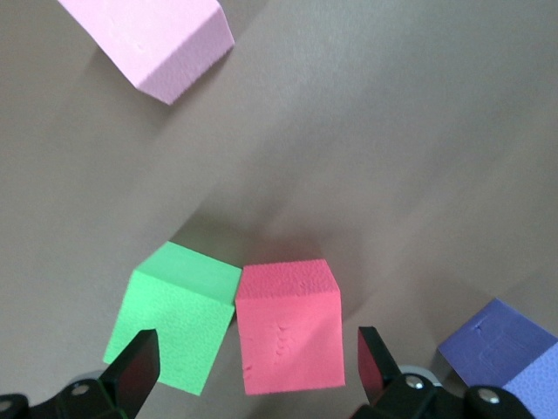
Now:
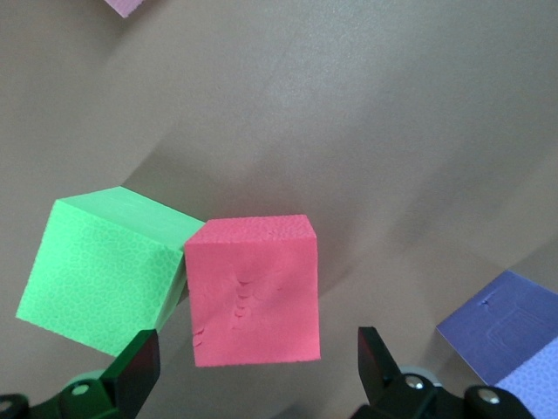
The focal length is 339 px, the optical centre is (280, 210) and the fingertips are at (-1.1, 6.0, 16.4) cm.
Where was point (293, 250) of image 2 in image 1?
[322, 302]
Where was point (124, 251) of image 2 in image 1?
[188, 309]
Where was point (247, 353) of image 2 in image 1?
[286, 383]
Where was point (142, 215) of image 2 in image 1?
[195, 272]
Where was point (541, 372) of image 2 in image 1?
[522, 389]
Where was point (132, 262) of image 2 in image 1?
[195, 316]
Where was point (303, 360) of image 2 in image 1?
[331, 386]
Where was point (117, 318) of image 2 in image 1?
[183, 360]
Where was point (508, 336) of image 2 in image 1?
[496, 358]
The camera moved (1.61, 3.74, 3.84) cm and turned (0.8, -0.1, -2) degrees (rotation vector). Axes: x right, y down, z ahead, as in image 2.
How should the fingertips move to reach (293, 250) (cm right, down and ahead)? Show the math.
Match in image 1: (322, 302)
Lens distortion: small
With the camera's turn undone = (322, 302) rotated by (-0.8, 0.1, 2) degrees = (319, 309)
Disparity in y = 309 − 250 = 59 px
Pixels from centre = 309 − 210 = 99 px
Depth = (focal length × move down − pixels from centre × move ahead) / disparity = (339 × 3.74 − 99 × 3.84) / 59 = (1267.86 − 380.16) / 59 = 887.7 / 59 = 15.0 cm
Right of the camera = (x − centre x) × depth / focal length = (293 − 280) × 15.0 / 339 = 0.6 cm
Down from the camera = (y − centre y) × depth / focal length = (250 − 210) × 15.0 / 339 = 1.8 cm
Offset = (right, down, depth) − fingertips = (0.6, 1.8, 15.0) − (-1.1, 6.0, 16.4) = (1.7, -4.2, -1.4) cm
Between the fingers? no
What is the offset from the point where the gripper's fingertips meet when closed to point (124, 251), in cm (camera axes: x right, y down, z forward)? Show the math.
Match in image 1: (188, 309)
Lens distortion: small
With the camera's turn undone = (188, 309) rotated by (-0.8, 0.1, 2) degrees = (185, 311)
Disparity in x = 185 − 124 = 61 px
Pixels from centre = 185 − 280 = -95 px
Depth = (focal length × move right − pixels from centre × move ahead) / disparity = (339 × 1.61 − (-95) × 3.84) / 61 = (545.79 − (-364.8)) / 61 = 910.59 / 61 = 14.9 cm
Right of the camera = (x − centre x) × depth / focal length = (124 − 280) × 14.9 / 339 = -6.9 cm
Down from the camera = (y − centre y) × depth / focal length = (251 − 210) × 14.9 / 339 = 1.8 cm
Offset = (right, down, depth) − fingertips = (-6.9, 1.8, 14.9) − (-1.1, 6.0, 16.4) = (-5.8, -4.2, -1.5) cm
Between the fingers? no
